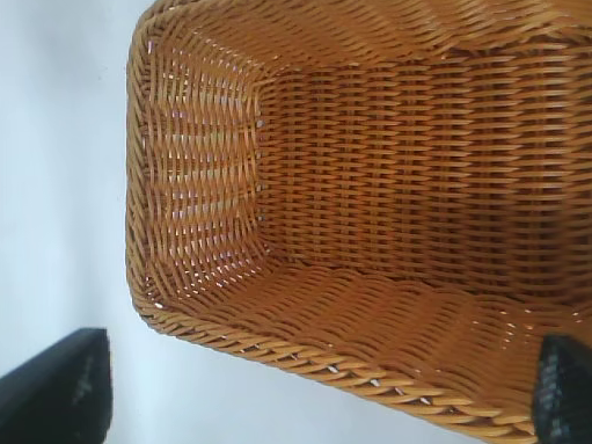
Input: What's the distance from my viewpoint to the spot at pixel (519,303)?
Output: 28.3cm.
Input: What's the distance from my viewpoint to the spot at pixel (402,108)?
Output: 32.4cm.
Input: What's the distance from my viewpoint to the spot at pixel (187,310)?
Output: 34.4cm.
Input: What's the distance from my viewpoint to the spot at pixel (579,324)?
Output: 25.5cm.
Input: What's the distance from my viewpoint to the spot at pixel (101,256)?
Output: 55.4cm.
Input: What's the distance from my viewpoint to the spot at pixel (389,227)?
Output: 33.5cm.
